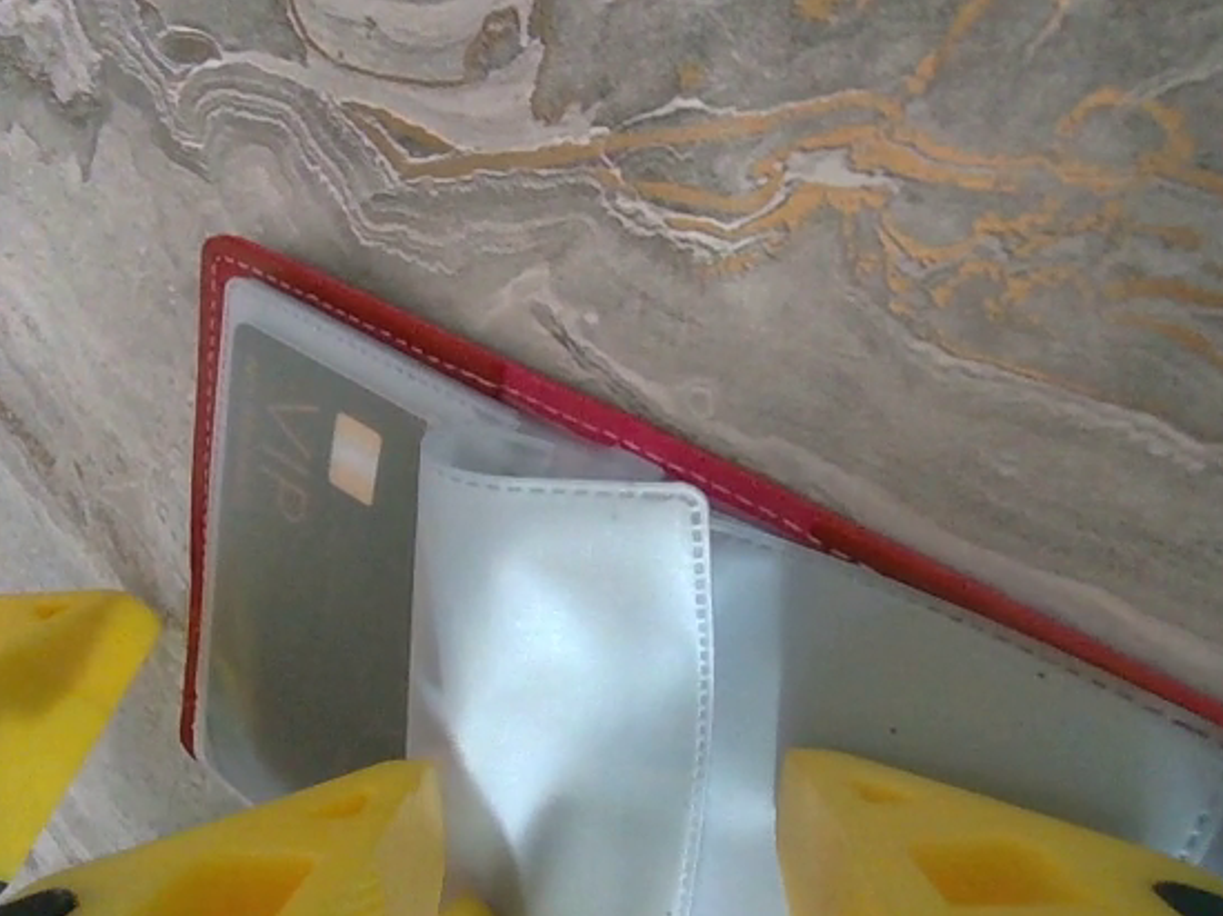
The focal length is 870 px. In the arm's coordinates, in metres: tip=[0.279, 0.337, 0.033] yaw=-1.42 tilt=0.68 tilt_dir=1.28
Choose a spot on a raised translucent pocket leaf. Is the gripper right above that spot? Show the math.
Raised translucent pocket leaf: at (568, 690)
Spot straight below the gripper: (652, 765)
Offset right in the image: about -0.009 m
Offset up in the image: about 0.009 m
Image right, in the arm's axes = (cos(yaw), sin(yaw)) = (cos(-1.42), sin(-1.42)) = (0.150, -0.989)
Image up, in the arm's axes = (-sin(yaw), cos(yaw)) = (0.989, 0.150)
Move = offset right * image right + offset up * image up = -0.009 * (0.150, -0.989) + 0.009 * (0.989, 0.150) = (0.008, 0.010) m
Target = tip + move = (0.279, 0.337) + (0.008, 0.010) = (0.287, 0.347) m
Length of the move = sqrt(0.008^2 + 0.010^2) = 0.013 m
Lined up (within 0.02 m)? 0.013 < 0.02, so yes
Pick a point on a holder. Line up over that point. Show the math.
Holder: at (888, 559)
Spot straight below the gripper: (652, 765)
Offset right in the image: about 0.023 m
Offset up in the image: about 0.027 m
Image right, in the arm's axes = (cos(yaw), sin(yaw)) = (cos(-1.42), sin(-1.42)) = (0.150, -0.989)
Image up, in the arm's axes = (-sin(yaw), cos(yaw)) = (0.989, 0.150)
Move = offset right * image right + offset up * image up = 0.023 * (0.150, -0.989) + 0.027 * (0.989, 0.150) = (0.030, -0.019) m
Target = tip + move = (0.279, 0.337) + (0.030, -0.019) = (0.309, 0.318) m
Length of the move = sqrt(0.030^2 + (-0.019)^2) = 0.036 m
Lined up already (within 0.02 m)? 0.036 >= 0.02, so no
